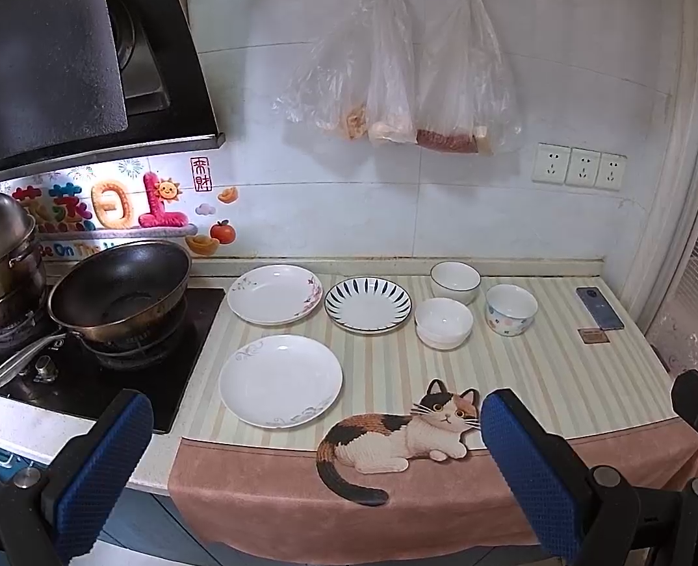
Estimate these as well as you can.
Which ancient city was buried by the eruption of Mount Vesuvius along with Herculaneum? Pompeii
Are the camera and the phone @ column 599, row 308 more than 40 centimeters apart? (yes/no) Yes.
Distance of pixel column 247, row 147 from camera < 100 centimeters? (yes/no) Yes.
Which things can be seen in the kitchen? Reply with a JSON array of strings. ["wok", "stove", "range hood", "plates", "bowls", "phone", "tablecloth", "plastic bags", "wall sockets"]
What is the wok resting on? The wok is resting on the black stove.
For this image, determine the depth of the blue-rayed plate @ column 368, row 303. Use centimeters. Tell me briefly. Depth: 85.9 centimeters.
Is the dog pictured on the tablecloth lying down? It's a cat, and it is lying down.
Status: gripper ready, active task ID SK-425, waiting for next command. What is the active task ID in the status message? The active task ID is SK-425.
